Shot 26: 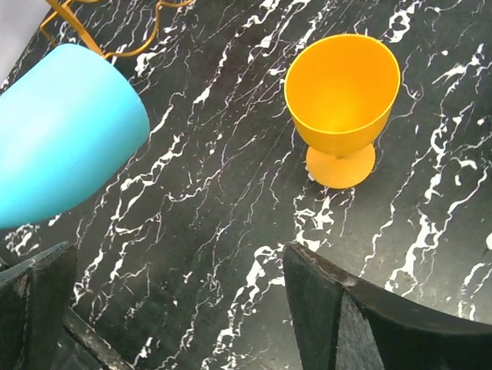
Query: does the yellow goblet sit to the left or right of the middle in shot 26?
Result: right
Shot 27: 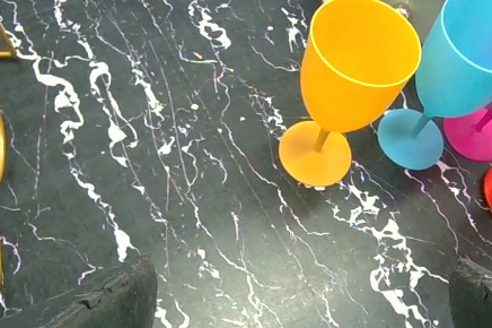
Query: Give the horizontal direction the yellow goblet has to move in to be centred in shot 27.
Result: left
